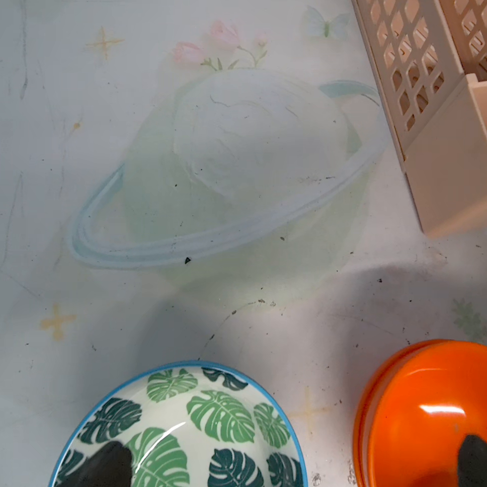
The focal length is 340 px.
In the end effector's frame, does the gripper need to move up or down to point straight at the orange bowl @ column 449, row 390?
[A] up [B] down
B
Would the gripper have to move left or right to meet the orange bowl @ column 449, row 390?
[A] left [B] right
B
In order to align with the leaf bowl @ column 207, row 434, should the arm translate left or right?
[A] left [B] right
A
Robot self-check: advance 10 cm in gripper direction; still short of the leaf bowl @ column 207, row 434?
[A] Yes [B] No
B
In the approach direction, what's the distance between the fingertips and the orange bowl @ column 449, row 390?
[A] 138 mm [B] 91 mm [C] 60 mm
B
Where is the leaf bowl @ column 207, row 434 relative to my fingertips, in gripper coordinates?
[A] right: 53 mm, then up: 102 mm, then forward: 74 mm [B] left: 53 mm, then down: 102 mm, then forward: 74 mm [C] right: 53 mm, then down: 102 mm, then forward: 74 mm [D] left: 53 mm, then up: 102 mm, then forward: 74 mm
B
